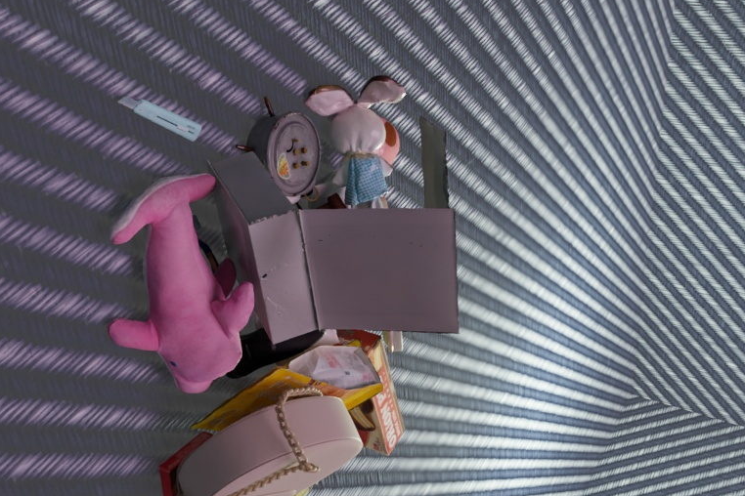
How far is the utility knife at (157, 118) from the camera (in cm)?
94.5
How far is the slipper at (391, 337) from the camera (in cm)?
131.7
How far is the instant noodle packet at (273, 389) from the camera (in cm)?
116.0
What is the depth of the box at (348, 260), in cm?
97.3
